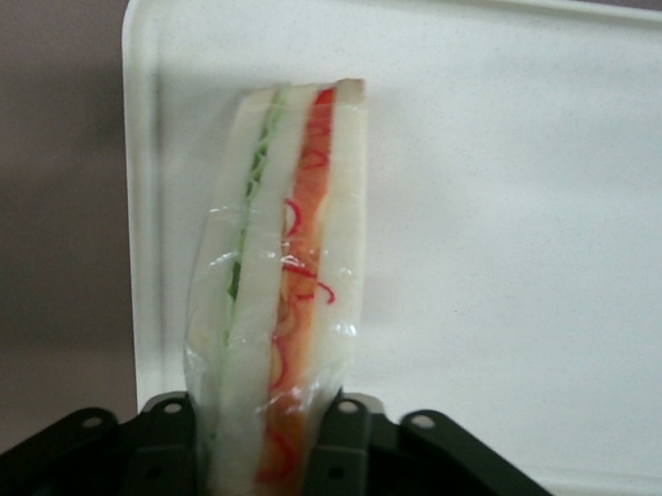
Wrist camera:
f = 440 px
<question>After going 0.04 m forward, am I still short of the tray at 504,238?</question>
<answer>Yes</answer>
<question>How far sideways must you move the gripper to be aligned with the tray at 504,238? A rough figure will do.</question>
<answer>11 cm right</answer>
